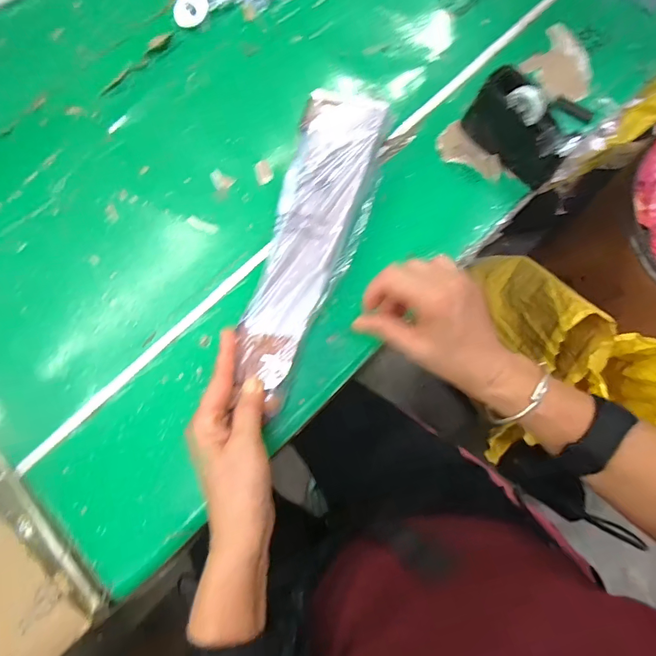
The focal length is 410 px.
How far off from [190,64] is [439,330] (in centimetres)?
42.4

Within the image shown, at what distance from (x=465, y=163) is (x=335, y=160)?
0.16 m

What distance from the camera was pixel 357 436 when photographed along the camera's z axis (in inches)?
21.38

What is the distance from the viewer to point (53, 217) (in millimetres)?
440

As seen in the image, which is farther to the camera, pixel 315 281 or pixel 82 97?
pixel 82 97

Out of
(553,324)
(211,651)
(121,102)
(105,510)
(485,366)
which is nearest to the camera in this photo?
(211,651)

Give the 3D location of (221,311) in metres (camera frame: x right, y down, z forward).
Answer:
(-0.109, -0.017, 0.422)

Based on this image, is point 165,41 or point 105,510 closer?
point 105,510

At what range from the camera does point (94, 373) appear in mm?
408

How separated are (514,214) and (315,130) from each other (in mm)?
227

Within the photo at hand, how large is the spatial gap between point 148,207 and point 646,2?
619mm

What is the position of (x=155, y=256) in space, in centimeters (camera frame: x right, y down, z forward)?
(-18.3, -7.6, 43.2)

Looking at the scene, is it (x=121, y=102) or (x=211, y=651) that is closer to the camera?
(x=211, y=651)

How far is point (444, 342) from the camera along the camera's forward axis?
0.33 metres

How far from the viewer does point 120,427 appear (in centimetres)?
39.2

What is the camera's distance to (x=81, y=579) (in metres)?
0.36

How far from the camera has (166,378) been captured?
40.2cm

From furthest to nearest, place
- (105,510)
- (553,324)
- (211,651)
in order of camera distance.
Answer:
(553,324) → (105,510) → (211,651)

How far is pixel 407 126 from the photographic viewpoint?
46.3 centimetres

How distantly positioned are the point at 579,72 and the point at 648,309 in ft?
2.84

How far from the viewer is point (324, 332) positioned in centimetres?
41.9

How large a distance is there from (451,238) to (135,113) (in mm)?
380

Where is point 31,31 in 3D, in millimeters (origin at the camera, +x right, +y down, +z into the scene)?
(-357, -357, 493)
